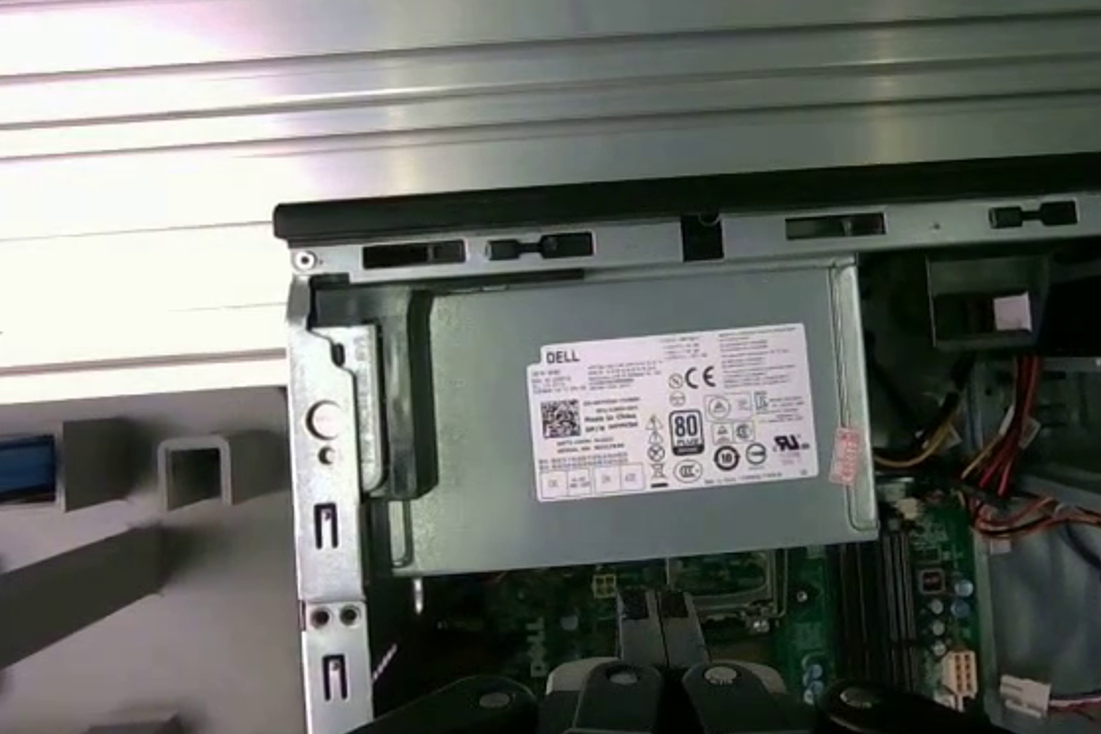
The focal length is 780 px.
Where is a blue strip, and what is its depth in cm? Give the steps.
Pixel: (12, 466)
Opposite edges: (14, 439), (20, 502)
Apparent size = sqrt((20 - 14)^2 + (502 - 439)^2) = 63 px
Physical size ≈ 2.6 cm
Depth = focal length * physical size / apparent size = 780 * 2.6 / 63 = 32.2 cm
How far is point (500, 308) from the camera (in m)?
0.21
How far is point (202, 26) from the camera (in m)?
0.38
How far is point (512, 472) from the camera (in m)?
0.21
